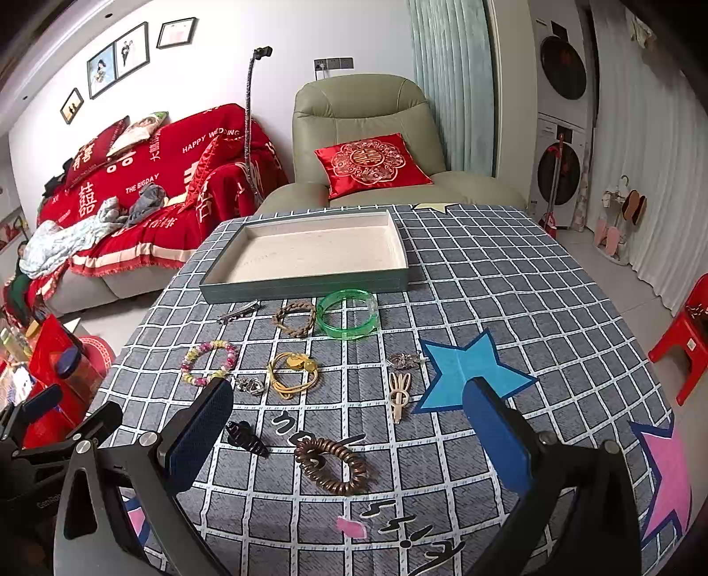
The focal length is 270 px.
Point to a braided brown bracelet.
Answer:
(295,317)

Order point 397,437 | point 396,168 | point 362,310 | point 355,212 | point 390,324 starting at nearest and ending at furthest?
point 397,437, point 390,324, point 362,310, point 355,212, point 396,168

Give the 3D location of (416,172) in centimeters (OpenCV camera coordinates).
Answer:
(28.6, -53.6, 100.3)

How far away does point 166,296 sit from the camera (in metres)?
0.39

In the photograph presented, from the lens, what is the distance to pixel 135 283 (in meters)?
1.12

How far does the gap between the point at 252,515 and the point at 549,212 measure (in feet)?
6.25

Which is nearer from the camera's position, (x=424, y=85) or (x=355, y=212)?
(x=355, y=212)

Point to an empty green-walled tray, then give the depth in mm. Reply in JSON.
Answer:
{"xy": [305, 289], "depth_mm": 348}

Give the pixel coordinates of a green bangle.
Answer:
(348, 313)

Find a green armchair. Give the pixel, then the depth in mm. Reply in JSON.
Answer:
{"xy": [361, 99], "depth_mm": 1117}

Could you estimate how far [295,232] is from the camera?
0.51 meters

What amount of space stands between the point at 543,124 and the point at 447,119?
73.4 cm

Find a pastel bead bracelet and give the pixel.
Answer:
(208, 361)

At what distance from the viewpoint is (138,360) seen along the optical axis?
290 mm

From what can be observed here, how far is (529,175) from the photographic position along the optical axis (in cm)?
110.5

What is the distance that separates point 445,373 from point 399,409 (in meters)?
0.06

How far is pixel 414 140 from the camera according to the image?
118.0 cm

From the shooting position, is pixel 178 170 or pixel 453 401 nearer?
pixel 453 401

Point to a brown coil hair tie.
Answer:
(333, 465)

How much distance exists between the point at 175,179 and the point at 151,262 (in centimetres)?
66.7

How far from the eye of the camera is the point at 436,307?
0.32 m

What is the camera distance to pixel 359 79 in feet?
3.55

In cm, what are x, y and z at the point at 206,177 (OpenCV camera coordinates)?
(-62.5, -55.6, 100.8)
